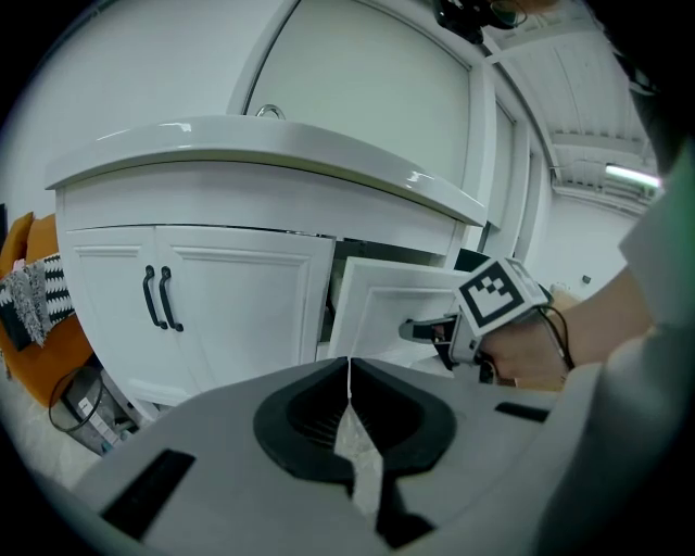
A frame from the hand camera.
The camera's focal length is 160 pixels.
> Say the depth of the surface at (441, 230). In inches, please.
13.5 in.
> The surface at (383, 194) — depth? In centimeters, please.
26.6 cm.
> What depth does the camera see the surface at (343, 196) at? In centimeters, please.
24.6 cm.
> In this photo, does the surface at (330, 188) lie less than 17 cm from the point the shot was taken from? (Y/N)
N.
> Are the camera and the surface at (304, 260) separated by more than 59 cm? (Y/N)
N.
